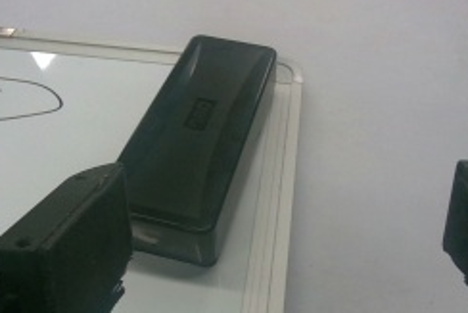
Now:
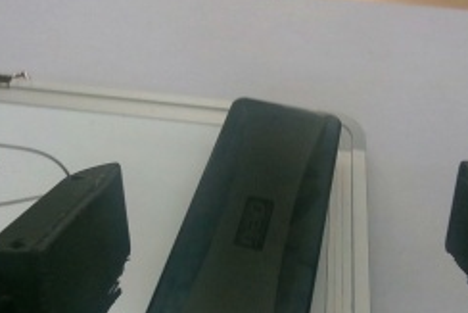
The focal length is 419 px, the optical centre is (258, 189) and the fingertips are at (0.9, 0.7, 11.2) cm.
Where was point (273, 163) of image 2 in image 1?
[219, 77]
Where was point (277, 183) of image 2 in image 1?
[220, 90]
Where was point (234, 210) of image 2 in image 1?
[186, 105]
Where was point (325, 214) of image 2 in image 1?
[255, 110]
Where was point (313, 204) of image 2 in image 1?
[247, 103]
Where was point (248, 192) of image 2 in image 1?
[198, 95]
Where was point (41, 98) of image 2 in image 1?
[38, 45]
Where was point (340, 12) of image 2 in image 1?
out of view
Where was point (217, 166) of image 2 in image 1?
[175, 78]
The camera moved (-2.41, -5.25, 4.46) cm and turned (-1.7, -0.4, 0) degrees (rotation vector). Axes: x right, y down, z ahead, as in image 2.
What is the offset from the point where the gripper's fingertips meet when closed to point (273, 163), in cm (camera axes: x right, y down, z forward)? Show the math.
Match in image 1: (219, 77)
Lens distortion: small
With the camera's turn undone = (219, 77) rotated by (1.7, 0.4, 0) degrees = (222, 64)
Disparity in y = 64 - 163 = -99 px
Pixels from centre = 64 - 189 = -125 px
Depth = (focal length * move down - pixels from centre * move ahead) / disparity = (419 * (-5.25) - (-125) * 4.46) / (-99) = (-2199.75 - (-557.5)) / (-99) = -1642.25 / (-99) = 16.6 cm
Right of the camera = (x - centre x) * depth / focal length = (273 - 258) * 16.6 / 419 = 0.6 cm
Down from the camera = (y - centre y) * depth / focal length = (163 - 189) * 16.6 / 419 = -1.0 cm
Offset = (right, down, depth) - fingertips = (0.6, -1.0, 16.6) - (0.9, 0.7, 11.2) = (-0.3, -1.7, 5.4) cm
Between the fingers? no
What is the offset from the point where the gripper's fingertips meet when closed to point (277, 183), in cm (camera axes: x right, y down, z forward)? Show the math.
Match in image 1: (220, 90)
Lens distortion: small
With the camera's turn undone = (220, 90) rotated by (1.7, 0.4, 0) degrees = (223, 77)
Disparity in y = 77 - 183 = -106 px
Pixels from centre = 77 - 189 = -112 px
Depth = (focal length * move down - pixels from centre * move ahead) / disparity = (419 * (-5.25) - (-112) * 4.46) / (-106) = (-2199.75 - (-499.52)) / (-106) = -1700.23 / (-106) = 16.0 cm
Right of the camera = (x - centre x) * depth / focal length = (277 - 258) * 16.0 / 419 = 0.7 cm
Down from the camera = (y - centre y) * depth / focal length = (183 - 189) * 16.0 / 419 = -0.2 cm
Offset = (right, down, depth) - fingertips = (0.7, -0.2, 16.0) - (0.9, 0.7, 11.2) = (-0.2, -0.9, 4.8) cm
Between the fingers? no
